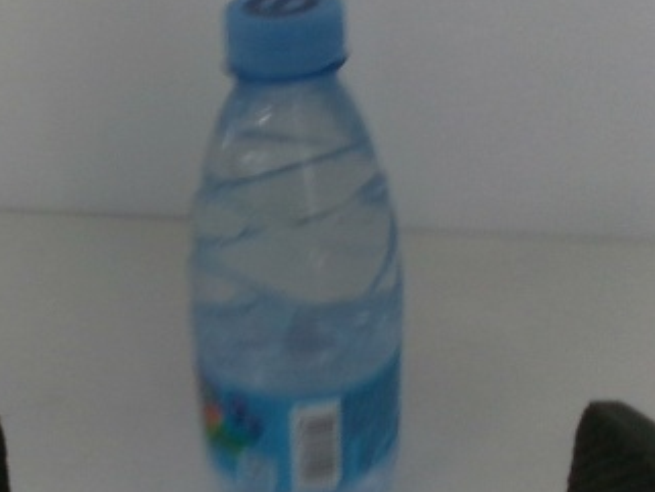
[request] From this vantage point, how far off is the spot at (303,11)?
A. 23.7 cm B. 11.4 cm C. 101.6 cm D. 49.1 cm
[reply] A. 23.7 cm
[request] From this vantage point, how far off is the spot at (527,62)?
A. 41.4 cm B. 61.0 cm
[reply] A. 41.4 cm
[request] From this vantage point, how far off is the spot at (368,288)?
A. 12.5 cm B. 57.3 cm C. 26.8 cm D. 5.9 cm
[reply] C. 26.8 cm
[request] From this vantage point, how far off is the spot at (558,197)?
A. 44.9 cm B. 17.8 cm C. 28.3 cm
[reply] A. 44.9 cm
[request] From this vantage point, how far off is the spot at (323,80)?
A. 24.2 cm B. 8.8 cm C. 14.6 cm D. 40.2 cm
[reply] A. 24.2 cm
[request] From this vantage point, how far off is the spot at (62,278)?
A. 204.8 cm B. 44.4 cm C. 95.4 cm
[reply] B. 44.4 cm
